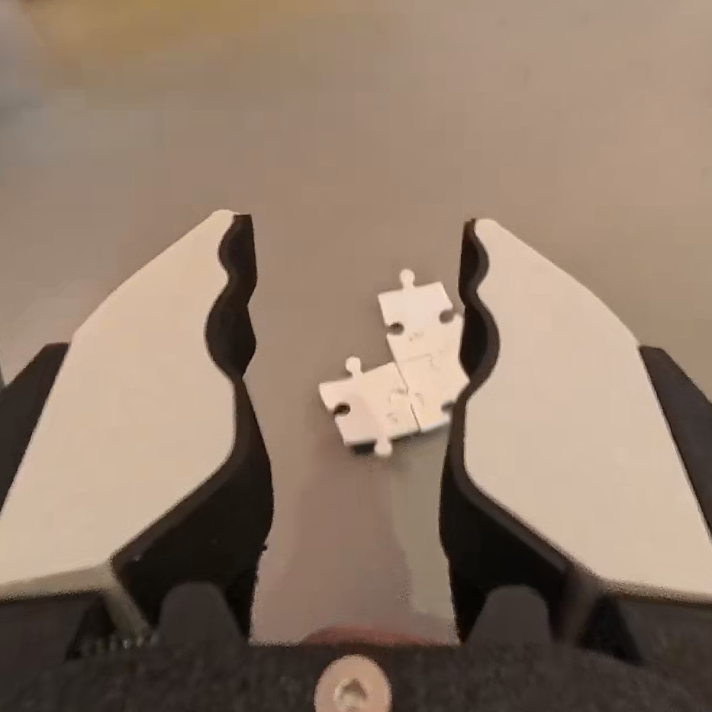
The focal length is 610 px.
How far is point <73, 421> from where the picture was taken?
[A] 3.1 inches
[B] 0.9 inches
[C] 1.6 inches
A
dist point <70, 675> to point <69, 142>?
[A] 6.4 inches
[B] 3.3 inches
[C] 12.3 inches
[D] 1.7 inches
C
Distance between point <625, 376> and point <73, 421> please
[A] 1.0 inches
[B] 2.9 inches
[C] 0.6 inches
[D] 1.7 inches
B
